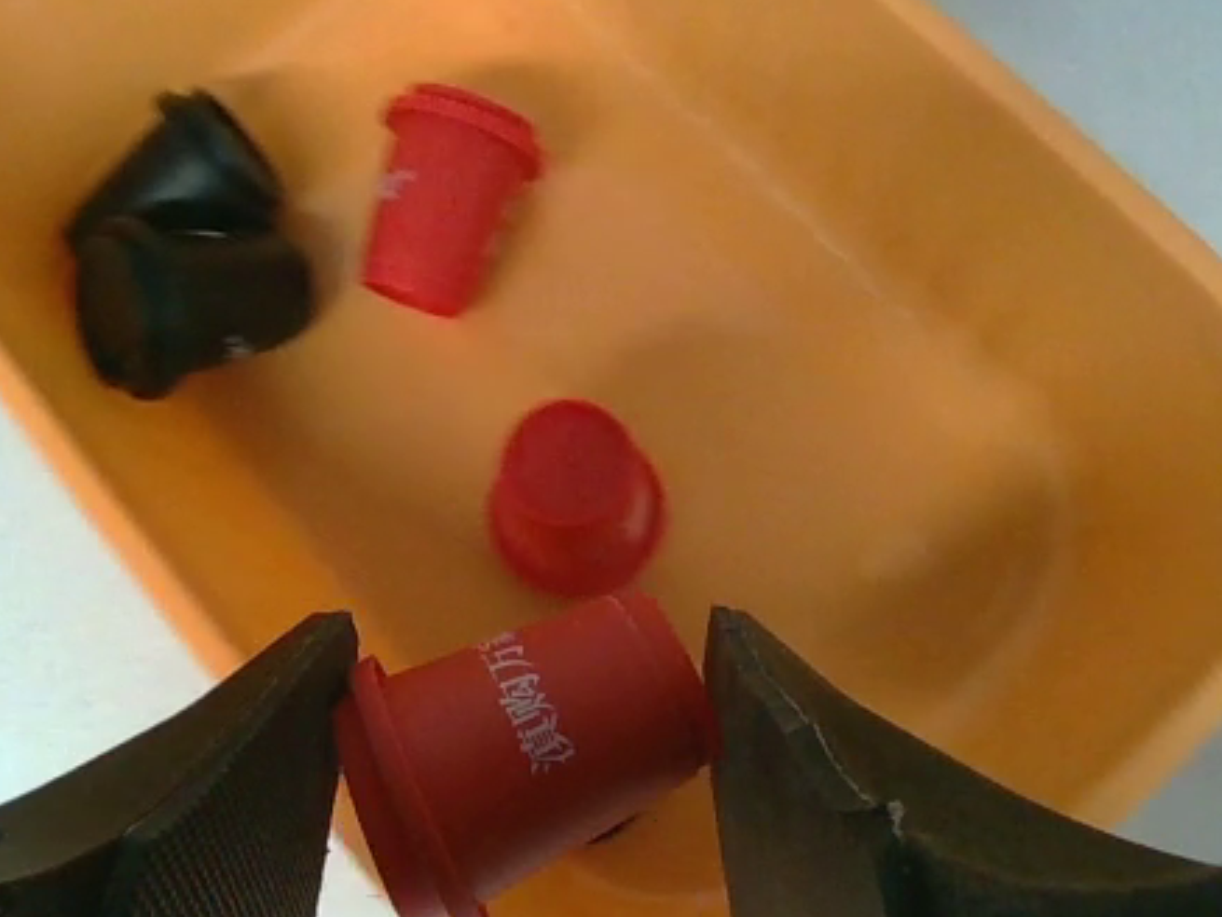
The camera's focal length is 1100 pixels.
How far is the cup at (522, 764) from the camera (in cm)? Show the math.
Physical size ~ 4.2 cm
Opposite edges: (358, 816), (707, 707)
Size in pixels = sqrt((707 - 358)**2 + (816 - 707)**2) = 366 px
Distance = focal length * physical size / size in pixels = 1100 * 4.2 / 366 = 12.6 cm
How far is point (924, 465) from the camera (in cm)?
23.3
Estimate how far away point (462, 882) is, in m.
0.121
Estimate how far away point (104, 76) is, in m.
0.239
